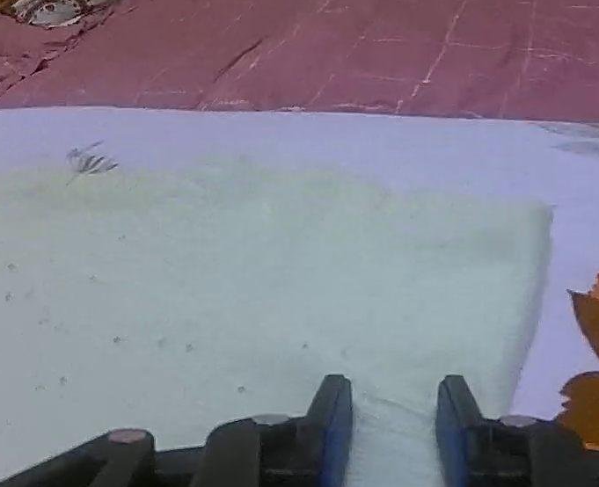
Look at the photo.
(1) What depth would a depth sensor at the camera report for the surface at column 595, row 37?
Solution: 1095mm
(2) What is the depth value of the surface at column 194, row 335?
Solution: 174mm
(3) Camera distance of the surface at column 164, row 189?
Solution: 231mm
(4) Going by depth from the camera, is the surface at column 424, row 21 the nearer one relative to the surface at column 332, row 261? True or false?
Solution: false
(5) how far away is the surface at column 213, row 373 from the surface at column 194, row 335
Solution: 15mm
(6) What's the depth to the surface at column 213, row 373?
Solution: 162mm
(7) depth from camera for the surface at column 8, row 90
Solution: 1360mm
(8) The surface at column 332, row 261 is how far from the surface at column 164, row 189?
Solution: 76mm
